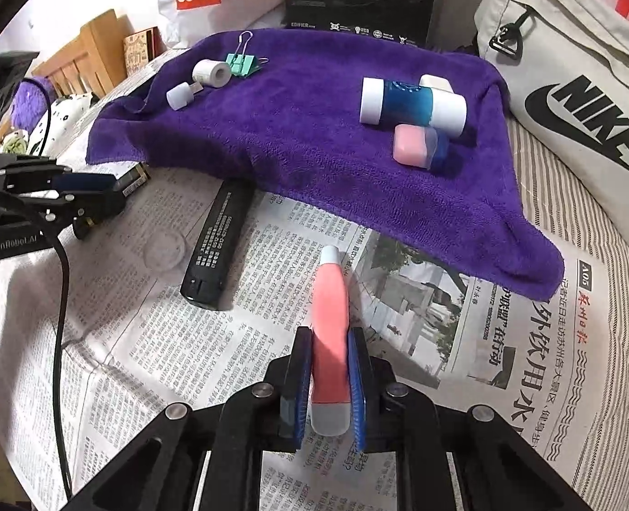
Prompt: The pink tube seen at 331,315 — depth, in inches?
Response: 4.7in.

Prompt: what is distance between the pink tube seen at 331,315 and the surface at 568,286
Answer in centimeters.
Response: 15.0cm.

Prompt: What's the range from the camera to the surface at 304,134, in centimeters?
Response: 18.8cm.

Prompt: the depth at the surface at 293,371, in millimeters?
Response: 84mm.

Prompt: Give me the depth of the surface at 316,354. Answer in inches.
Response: 4.3in.

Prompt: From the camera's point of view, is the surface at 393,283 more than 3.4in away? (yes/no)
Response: Yes.

